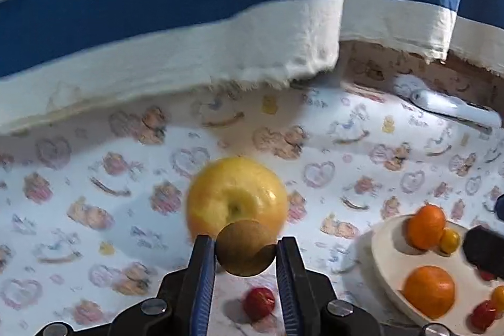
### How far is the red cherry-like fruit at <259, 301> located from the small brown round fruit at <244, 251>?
Around 12.5 cm.

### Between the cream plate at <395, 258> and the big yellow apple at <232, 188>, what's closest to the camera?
The big yellow apple, by the look of it.

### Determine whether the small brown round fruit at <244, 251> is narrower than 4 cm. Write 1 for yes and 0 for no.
1

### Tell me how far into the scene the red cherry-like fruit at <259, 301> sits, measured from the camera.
It's roughly 22.3 cm from the lens.

